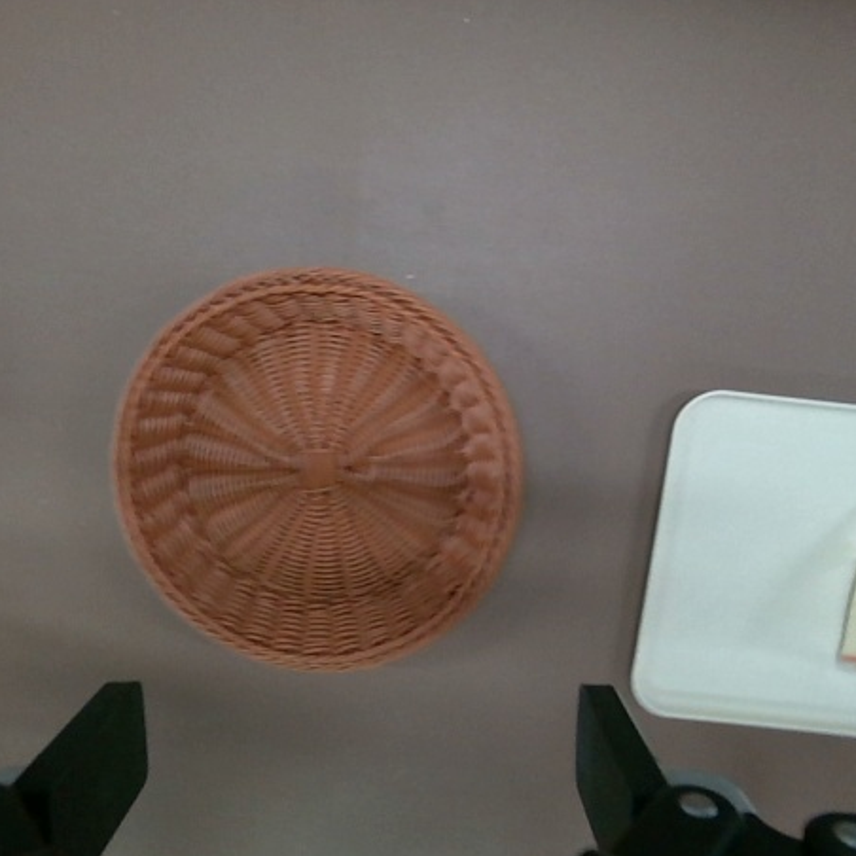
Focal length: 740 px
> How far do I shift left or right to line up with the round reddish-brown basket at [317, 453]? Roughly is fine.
7 centimetres left to line up with the round reddish-brown basket at [317, 453].
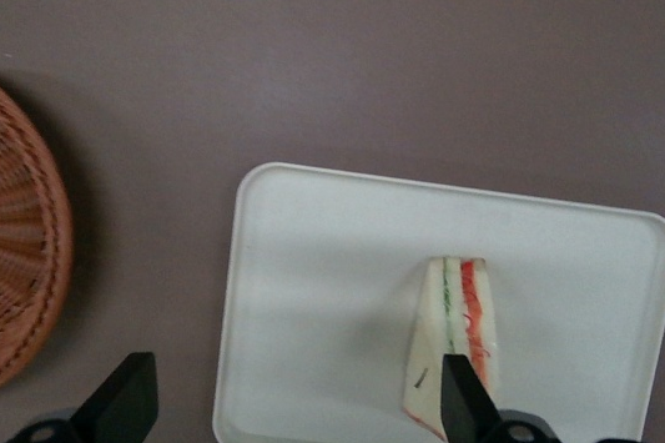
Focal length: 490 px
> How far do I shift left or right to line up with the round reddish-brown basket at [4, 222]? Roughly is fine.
27 centimetres left to line up with the round reddish-brown basket at [4, 222].
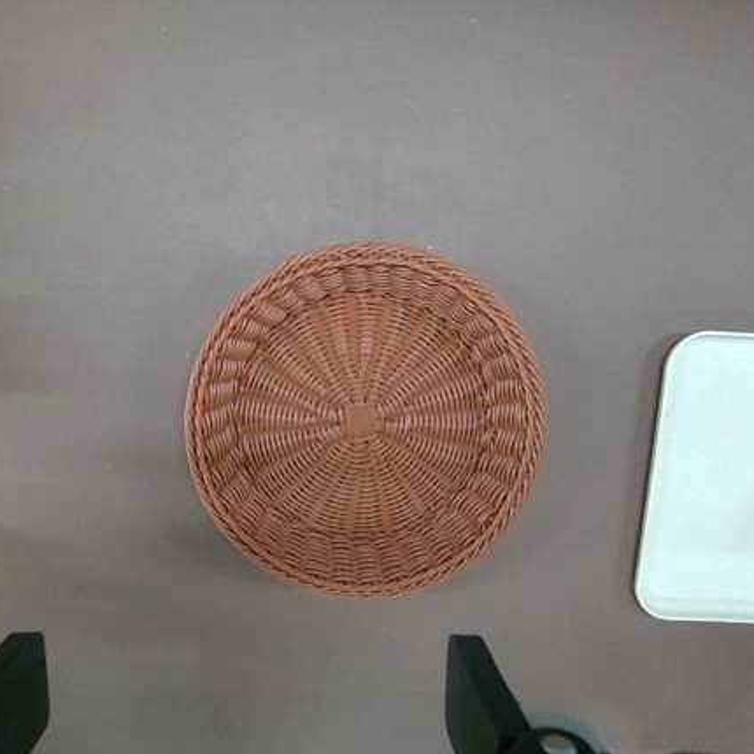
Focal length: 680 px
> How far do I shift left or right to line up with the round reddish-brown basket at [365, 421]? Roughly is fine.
7 centimetres right to line up with the round reddish-brown basket at [365, 421].
